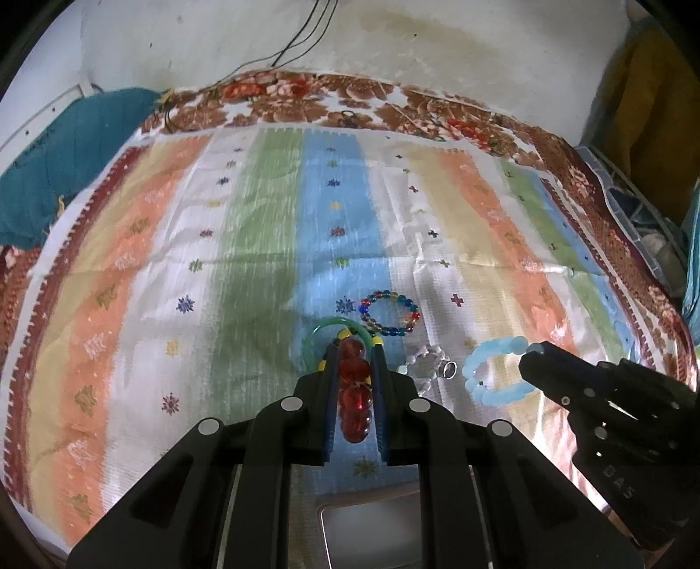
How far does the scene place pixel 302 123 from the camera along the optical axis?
1.815 feet

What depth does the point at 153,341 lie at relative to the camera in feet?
0.753

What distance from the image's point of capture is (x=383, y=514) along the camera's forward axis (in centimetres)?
17.2

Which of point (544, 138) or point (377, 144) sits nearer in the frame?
point (377, 144)

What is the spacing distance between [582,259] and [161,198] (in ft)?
2.896

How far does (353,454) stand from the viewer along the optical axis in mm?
214

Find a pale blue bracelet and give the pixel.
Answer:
[495,372]

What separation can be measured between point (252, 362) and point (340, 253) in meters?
0.175

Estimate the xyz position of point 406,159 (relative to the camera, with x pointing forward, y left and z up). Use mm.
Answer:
(516, -109, 274)

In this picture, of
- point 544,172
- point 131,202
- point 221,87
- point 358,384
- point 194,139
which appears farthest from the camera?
point 544,172

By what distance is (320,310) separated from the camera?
0.296 meters

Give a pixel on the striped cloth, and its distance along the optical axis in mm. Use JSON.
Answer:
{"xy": [245, 245], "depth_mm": 329}

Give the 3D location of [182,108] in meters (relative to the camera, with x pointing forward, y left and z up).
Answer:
(0.527, 0.500, 0.525)

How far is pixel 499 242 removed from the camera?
41.6cm

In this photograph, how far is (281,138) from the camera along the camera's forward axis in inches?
19.48

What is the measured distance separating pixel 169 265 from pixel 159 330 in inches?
3.74

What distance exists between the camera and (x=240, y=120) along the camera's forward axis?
1.753 ft

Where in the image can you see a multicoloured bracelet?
(390, 313)

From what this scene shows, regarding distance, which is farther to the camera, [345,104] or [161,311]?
[345,104]

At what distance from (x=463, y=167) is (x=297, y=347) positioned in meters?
0.555
